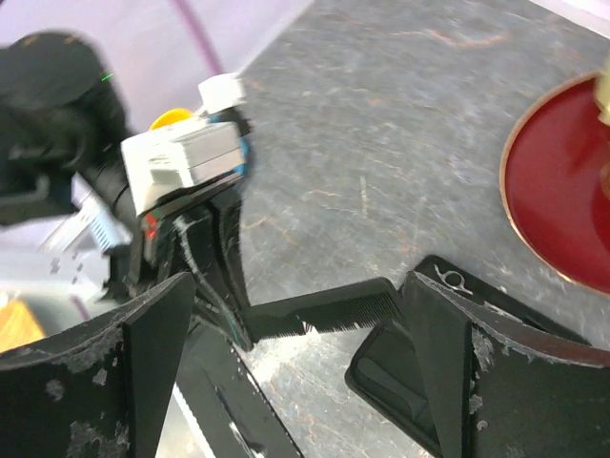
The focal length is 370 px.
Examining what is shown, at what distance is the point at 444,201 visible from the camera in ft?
1.751

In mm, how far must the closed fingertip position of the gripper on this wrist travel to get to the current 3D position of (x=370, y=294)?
62

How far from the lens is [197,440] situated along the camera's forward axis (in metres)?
0.572

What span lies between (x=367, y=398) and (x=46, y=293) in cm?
43.0

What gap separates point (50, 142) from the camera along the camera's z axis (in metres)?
0.235

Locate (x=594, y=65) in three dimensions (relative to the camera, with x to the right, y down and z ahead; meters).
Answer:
(0.401, -0.226, 0.509)

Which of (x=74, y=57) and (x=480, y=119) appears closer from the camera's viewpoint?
(x=74, y=57)

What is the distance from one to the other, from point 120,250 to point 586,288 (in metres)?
0.620

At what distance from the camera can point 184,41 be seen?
69.5 cm

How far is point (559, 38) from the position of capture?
535mm

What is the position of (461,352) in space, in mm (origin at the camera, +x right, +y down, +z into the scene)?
(42, 32, 97)

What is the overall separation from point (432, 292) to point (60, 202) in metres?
0.269

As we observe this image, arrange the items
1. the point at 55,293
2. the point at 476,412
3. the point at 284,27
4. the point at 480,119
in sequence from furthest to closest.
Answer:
the point at 284,27 > the point at 480,119 > the point at 55,293 > the point at 476,412

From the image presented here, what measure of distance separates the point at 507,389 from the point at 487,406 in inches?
0.43

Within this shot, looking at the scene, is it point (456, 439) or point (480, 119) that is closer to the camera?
point (456, 439)

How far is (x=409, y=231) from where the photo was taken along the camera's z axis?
0.542 meters

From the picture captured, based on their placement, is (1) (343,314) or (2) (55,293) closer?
(1) (343,314)

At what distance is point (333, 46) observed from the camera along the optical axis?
680 mm

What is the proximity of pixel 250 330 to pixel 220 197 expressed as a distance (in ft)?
0.342

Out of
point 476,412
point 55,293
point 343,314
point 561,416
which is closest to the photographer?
point 561,416

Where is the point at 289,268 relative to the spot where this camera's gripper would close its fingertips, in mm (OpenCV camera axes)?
(-20, 41, 446)

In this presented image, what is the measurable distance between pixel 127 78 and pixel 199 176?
61.4 cm

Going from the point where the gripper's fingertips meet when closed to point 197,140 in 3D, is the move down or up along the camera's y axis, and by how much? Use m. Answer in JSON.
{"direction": "up", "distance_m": 0.065}

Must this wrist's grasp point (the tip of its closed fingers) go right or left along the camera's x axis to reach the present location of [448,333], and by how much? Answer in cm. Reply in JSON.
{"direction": "right", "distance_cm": 4.4}

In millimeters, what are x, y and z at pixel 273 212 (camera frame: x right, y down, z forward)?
(-51, -30, 634)

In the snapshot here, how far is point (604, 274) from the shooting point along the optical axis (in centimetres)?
43.7

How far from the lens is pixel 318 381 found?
53.2 centimetres
